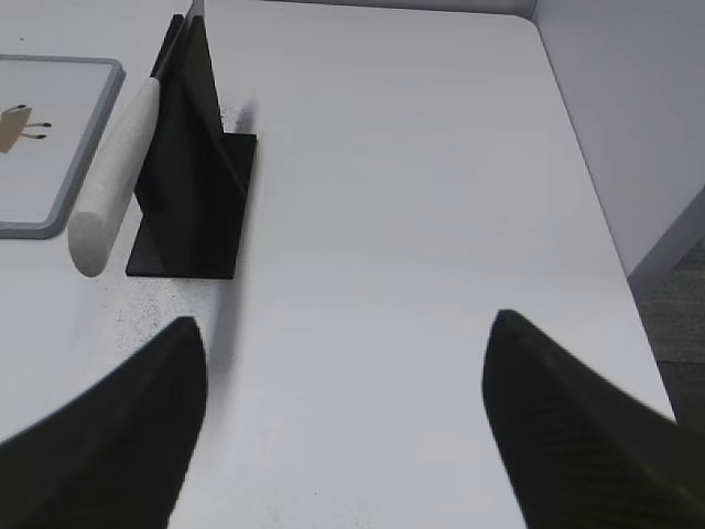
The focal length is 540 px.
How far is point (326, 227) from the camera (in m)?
0.444
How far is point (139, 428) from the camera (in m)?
0.084
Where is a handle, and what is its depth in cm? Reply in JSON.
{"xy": [111, 179], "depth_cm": 26.4}
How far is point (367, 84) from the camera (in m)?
0.558
